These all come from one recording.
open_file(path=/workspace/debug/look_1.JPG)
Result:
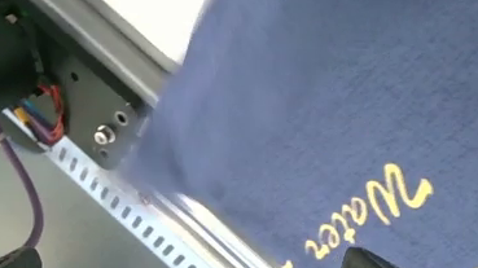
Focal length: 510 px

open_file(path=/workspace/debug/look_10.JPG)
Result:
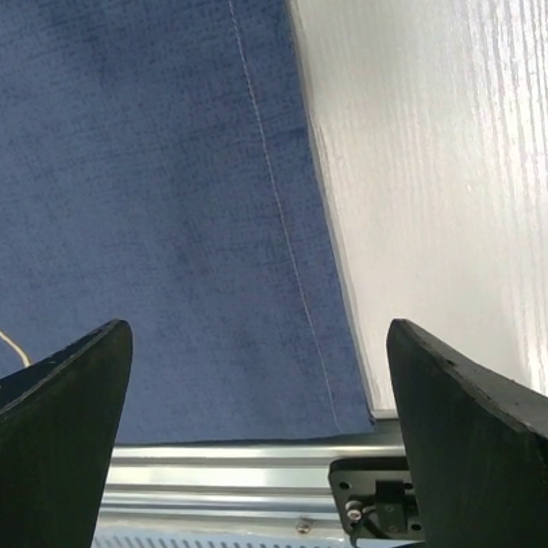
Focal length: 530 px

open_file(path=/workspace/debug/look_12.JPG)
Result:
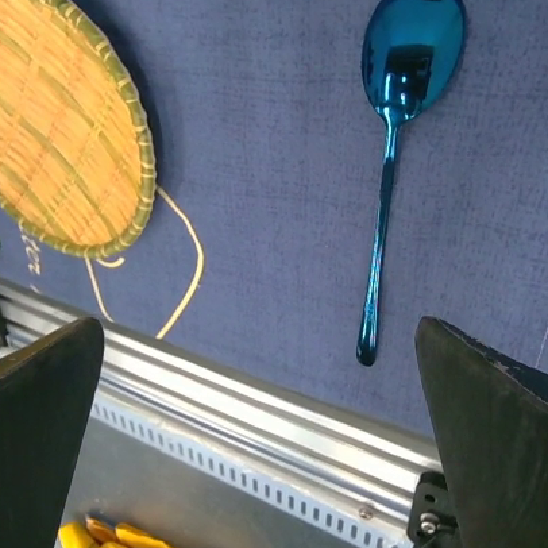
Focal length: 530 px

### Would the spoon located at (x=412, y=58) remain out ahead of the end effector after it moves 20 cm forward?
No.

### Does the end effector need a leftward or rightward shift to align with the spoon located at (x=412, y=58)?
Right.

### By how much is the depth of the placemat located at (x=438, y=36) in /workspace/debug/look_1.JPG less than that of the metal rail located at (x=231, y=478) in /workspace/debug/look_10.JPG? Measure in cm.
17.9 cm.

